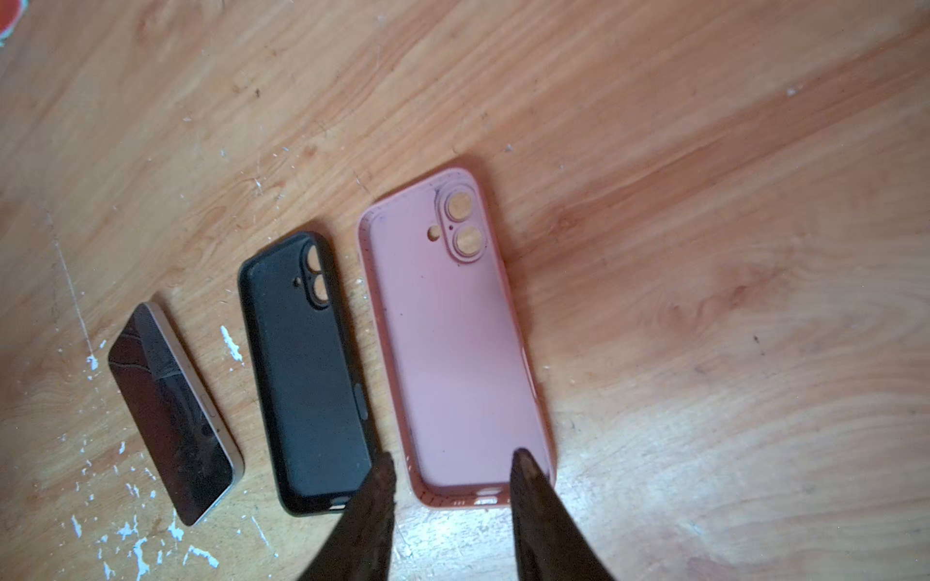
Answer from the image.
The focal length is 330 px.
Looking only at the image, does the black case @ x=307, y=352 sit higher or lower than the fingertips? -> higher
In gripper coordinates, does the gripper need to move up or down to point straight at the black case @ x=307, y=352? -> down
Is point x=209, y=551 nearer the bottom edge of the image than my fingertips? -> yes
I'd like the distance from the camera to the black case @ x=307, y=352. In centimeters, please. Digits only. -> 19.7
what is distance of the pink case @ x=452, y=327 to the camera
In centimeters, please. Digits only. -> 16.8
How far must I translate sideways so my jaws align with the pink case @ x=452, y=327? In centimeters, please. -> 0.3 to the left
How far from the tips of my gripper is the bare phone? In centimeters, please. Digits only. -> 25.0
